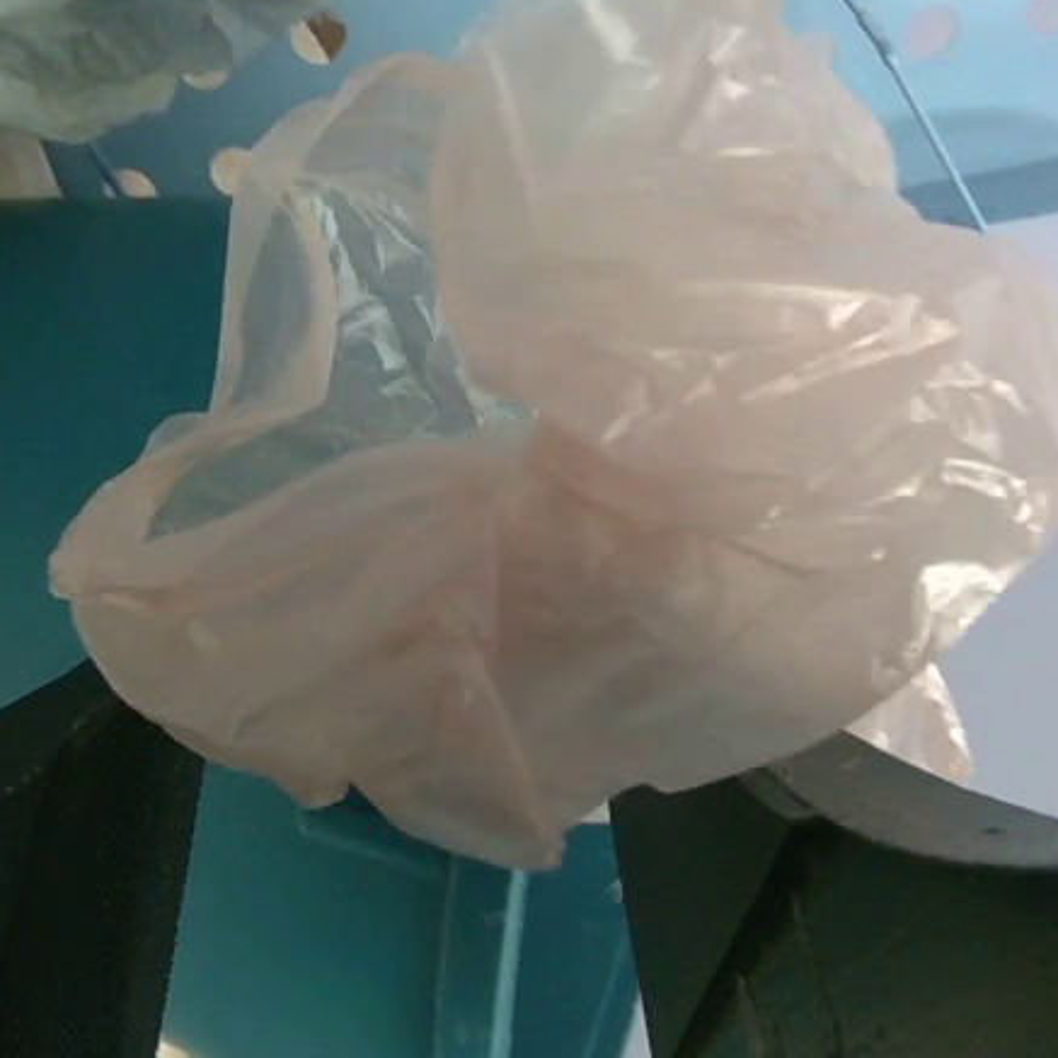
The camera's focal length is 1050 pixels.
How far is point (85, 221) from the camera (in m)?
0.255
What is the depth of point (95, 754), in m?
0.091
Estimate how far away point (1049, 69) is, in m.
0.385
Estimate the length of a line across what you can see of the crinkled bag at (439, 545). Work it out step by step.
Real size: about 8.1 cm
Opposite edges: (179, 735), (908, 205)
Size in pixels = sqrt((908 - 179)^2 + (735 - 205)^2) = 901 px
